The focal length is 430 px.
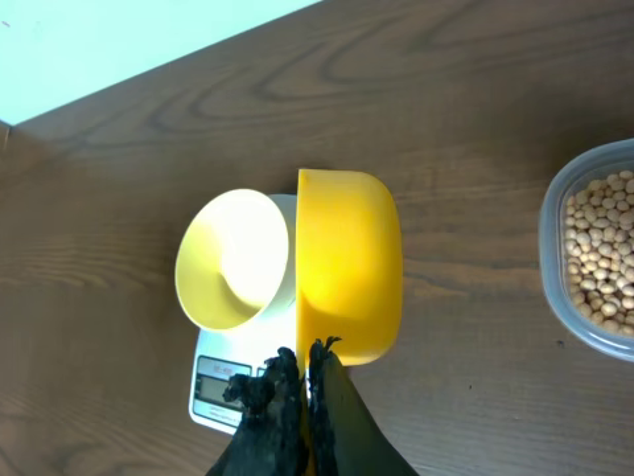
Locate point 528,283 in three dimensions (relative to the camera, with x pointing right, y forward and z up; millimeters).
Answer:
(149, 310, -32)

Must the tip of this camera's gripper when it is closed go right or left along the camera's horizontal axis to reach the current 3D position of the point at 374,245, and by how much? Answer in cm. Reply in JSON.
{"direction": "right", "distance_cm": 2.1}

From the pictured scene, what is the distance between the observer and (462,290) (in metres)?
0.330

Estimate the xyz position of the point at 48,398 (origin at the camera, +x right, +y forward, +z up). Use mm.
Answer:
(-357, 546, -214)

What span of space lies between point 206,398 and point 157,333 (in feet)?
0.394

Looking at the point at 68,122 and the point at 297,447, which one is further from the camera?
the point at 68,122

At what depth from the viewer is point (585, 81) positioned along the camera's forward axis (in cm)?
33.2

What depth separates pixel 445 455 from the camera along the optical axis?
30.3cm

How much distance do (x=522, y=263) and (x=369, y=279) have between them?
0.799 feet

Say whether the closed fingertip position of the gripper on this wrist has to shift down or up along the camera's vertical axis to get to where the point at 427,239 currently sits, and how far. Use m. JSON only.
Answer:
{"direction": "up", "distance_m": 0.033}

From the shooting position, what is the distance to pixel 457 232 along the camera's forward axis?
345 mm

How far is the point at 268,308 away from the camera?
1.040ft

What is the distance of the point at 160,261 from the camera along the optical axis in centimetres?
51.2

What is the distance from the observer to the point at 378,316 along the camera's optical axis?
0.365ft

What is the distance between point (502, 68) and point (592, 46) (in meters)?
0.062

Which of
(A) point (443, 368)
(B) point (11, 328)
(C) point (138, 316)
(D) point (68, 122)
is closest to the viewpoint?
(A) point (443, 368)

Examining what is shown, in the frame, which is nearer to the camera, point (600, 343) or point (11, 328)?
point (600, 343)

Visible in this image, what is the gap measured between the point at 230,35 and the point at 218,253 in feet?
1.129

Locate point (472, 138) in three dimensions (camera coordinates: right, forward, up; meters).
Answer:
(0.128, 0.362, 0.083)

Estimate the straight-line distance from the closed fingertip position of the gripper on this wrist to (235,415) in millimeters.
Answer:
314

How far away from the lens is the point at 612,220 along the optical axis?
0.249 m

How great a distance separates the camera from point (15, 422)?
56.9cm

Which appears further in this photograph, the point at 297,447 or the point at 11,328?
the point at 11,328

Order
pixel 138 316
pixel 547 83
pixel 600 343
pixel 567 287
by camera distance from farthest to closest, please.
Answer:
pixel 138 316, pixel 547 83, pixel 567 287, pixel 600 343

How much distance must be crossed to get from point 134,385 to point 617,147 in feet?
1.604

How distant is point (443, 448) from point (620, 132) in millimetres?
254

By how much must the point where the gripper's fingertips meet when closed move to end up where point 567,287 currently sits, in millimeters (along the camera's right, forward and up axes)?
(144, 150, 7)
